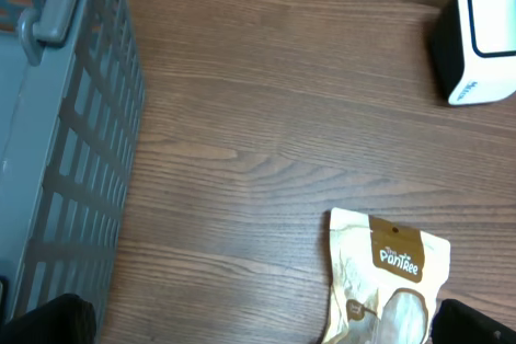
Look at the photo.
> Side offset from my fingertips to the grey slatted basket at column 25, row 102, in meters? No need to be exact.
left 0.10 meters
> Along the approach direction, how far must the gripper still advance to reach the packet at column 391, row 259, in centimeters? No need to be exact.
23 centimeters
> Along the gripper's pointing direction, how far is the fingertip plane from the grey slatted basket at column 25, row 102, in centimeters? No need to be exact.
9 centimeters
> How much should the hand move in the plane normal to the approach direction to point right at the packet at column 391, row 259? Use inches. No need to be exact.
right 5 inches, down 6 inches
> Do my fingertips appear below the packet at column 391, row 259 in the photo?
yes
